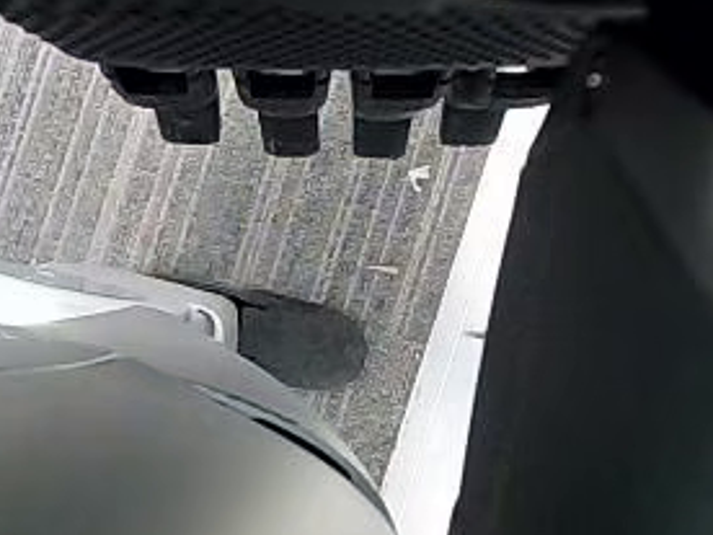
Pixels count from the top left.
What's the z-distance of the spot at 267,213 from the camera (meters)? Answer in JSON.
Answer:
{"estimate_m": 0.601}
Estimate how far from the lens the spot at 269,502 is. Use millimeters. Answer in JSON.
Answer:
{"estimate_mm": 87}
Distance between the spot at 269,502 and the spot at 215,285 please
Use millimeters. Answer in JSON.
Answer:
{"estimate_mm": 517}
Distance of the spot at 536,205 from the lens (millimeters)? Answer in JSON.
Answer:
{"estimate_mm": 64}
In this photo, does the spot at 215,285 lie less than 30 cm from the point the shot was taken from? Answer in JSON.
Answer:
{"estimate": false}
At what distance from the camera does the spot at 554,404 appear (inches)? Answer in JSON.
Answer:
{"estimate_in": 2.4}
